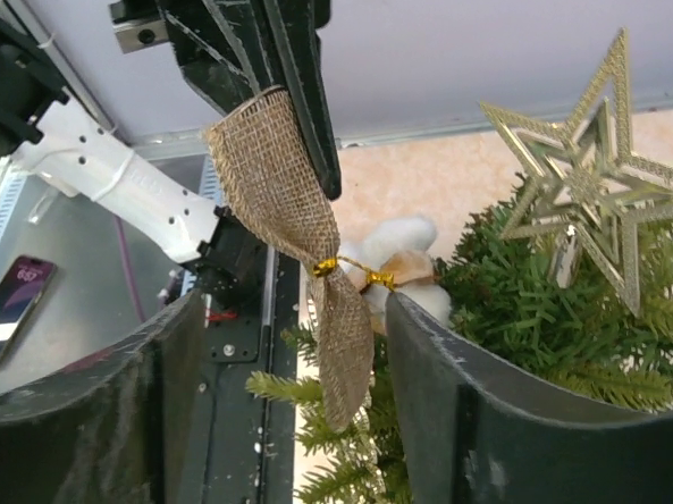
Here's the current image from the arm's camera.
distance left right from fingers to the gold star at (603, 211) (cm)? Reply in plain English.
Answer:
The side offset from the fingertips to the gold star at (603, 211) works out to 10.3 centimeters right.
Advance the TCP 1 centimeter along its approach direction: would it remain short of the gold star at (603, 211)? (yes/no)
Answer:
Yes
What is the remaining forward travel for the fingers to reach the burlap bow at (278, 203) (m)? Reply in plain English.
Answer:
The forward offset of the burlap bow at (278, 203) from the gripper's fingertips along the gripper's pointing direction is 0.008 meters.
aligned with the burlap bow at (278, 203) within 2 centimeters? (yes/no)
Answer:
No
